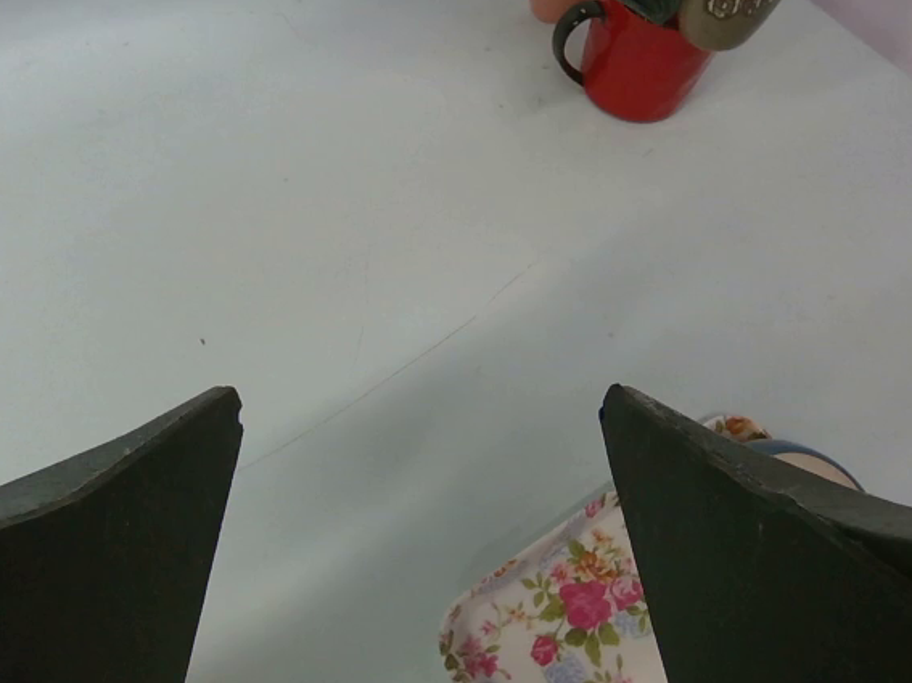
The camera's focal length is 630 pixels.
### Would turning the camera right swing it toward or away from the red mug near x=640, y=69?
toward

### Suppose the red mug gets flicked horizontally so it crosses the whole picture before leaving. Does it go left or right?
left

